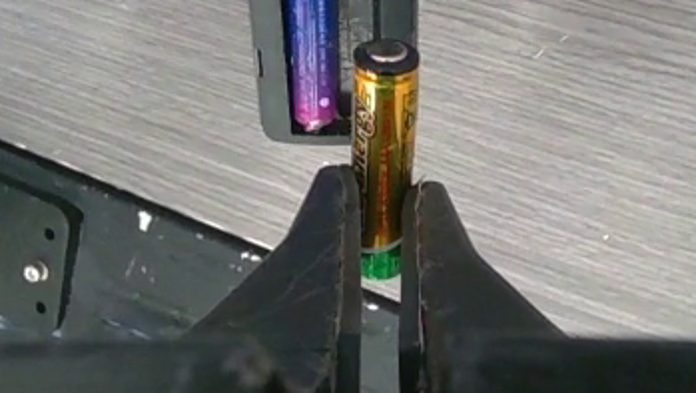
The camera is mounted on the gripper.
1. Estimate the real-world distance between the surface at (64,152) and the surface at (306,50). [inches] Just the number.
9.9
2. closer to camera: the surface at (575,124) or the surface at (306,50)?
surface at (306,50)
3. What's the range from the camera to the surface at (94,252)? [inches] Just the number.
16.5
